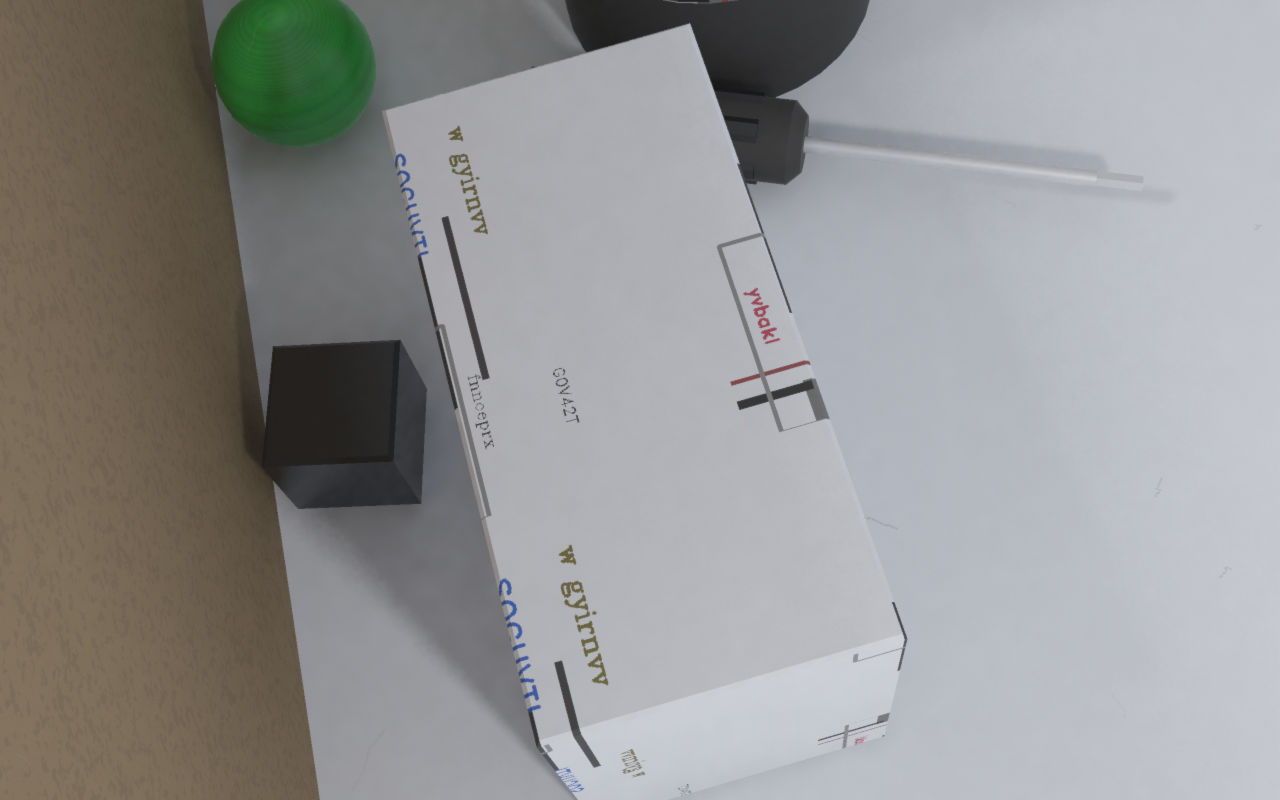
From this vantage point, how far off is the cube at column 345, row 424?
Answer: 12.5 inches
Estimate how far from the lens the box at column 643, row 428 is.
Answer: 10.2 inches
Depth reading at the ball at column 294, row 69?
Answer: 13.7 inches
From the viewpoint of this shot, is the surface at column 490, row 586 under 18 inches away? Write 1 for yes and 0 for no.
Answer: 1
